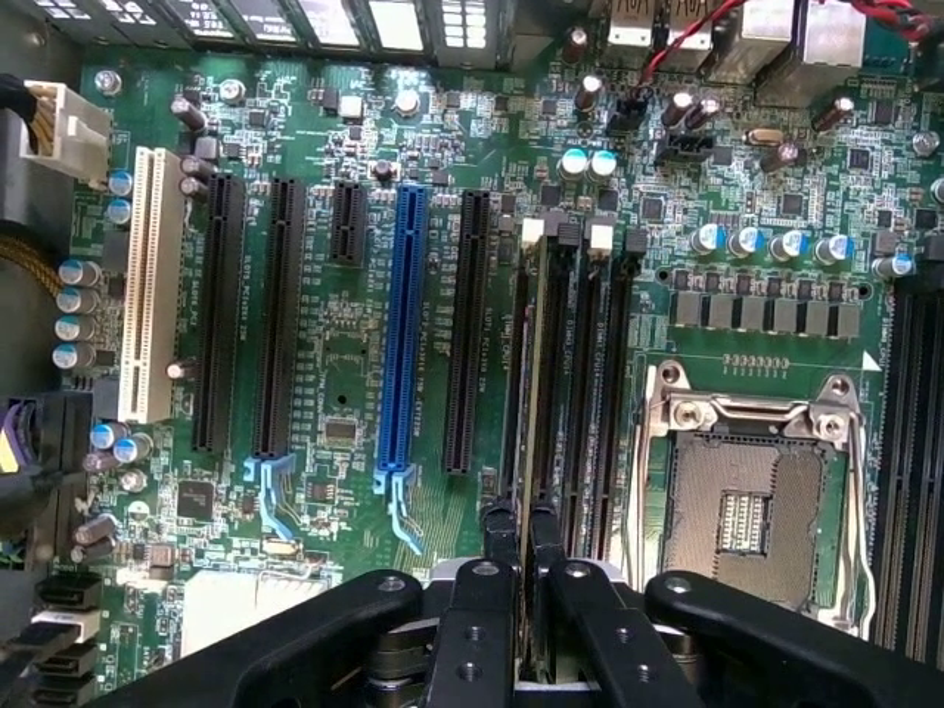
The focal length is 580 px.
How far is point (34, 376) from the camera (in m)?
0.189
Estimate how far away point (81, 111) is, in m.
0.177
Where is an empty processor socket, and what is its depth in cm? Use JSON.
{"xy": [745, 509], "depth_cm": 19.0}
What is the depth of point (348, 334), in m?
0.193
